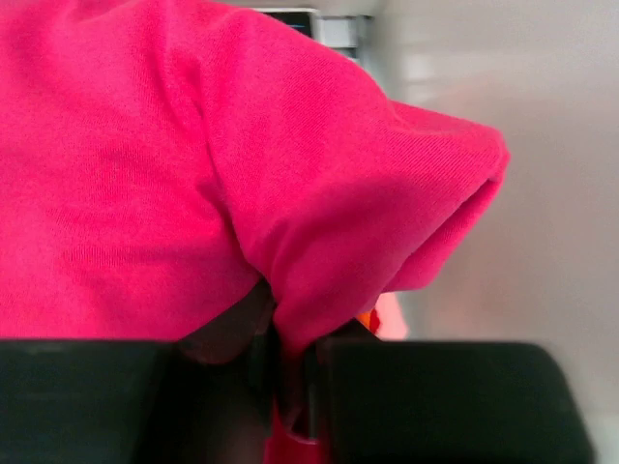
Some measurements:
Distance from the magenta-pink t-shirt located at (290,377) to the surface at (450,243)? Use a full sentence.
The straight-line distance between the surface at (450,243) and the magenta-pink t-shirt located at (290,377) is 2.3 inches.
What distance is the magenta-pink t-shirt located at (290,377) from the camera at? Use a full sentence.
Relative to the camera, the magenta-pink t-shirt located at (290,377) sits at a depth of 3.7 inches.
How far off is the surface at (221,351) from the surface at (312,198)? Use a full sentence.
Going straight from the surface at (312,198) to the surface at (221,351) covers 1.7 inches.
